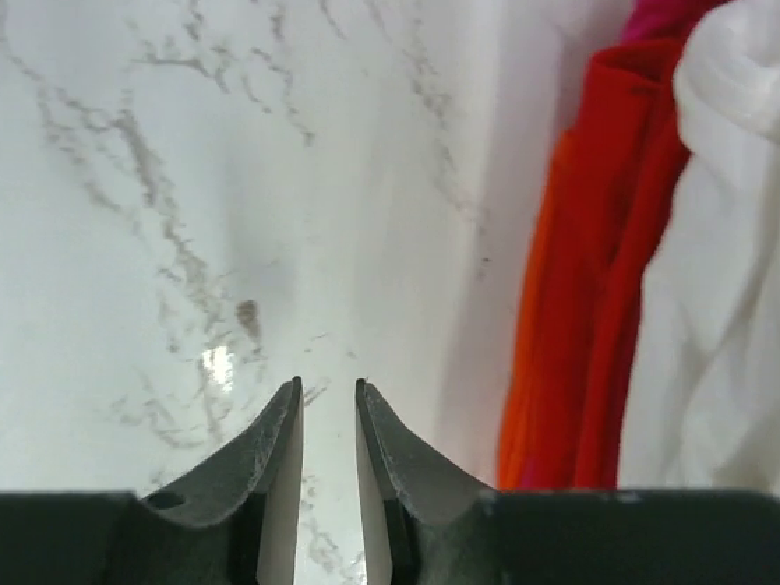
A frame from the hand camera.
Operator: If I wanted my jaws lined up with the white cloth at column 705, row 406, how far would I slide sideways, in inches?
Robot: 4.0 in to the right
